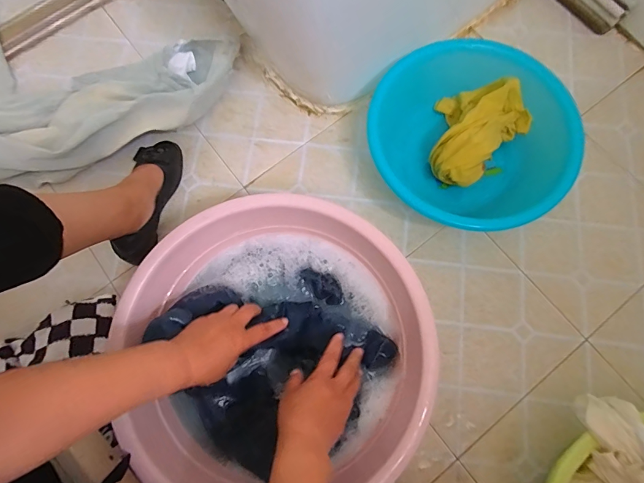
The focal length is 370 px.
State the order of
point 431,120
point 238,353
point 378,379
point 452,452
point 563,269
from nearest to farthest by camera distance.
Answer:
point 238,353 → point 378,379 → point 452,452 → point 563,269 → point 431,120

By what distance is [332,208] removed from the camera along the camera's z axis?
20.91 inches

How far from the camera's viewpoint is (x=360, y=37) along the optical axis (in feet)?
2.08

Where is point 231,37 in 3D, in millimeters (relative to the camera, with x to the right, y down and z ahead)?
(-191, -431, 788)

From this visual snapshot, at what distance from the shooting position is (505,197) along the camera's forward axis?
27.62 inches

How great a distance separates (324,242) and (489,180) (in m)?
0.38

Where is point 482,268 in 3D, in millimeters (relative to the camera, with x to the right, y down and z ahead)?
(292, 50, 682)

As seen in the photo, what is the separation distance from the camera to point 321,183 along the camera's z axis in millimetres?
744

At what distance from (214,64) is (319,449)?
0.72 meters

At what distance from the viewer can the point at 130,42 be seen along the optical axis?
0.86 metres

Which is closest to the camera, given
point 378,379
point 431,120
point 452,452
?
point 378,379

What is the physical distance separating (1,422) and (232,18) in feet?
2.87

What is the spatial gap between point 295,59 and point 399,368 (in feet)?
1.74

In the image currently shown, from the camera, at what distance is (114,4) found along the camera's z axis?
0.86 m

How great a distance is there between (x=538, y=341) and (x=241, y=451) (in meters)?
0.52

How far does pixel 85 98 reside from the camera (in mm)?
701

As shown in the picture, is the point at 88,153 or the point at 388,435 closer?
the point at 388,435

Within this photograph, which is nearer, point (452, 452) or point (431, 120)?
point (452, 452)

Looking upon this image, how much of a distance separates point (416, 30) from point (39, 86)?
0.80 m

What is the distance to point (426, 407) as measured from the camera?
0.46m

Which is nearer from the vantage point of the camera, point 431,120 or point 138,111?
point 138,111

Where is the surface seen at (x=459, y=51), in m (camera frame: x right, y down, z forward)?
(0.244, -0.337, 0.663)

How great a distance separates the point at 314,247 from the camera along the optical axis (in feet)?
1.94
